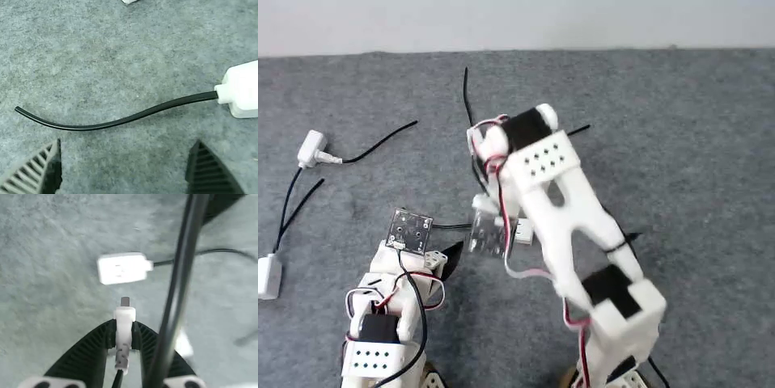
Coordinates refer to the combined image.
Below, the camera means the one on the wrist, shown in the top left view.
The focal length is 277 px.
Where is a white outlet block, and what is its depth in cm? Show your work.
Pixel: (257, 85)
Endpoints: (250, 62), (256, 117)
Apparent size = sqrt((256 - 250)^2 + (117 - 62)^2) = 55 px
True size ≈ 3.1 cm
Depth = focal length * true size / apparent size = 277 * 3.1 / 55 = 15.6 cm
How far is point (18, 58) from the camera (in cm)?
21.6
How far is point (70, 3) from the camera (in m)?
0.23
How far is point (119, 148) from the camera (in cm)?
16.9
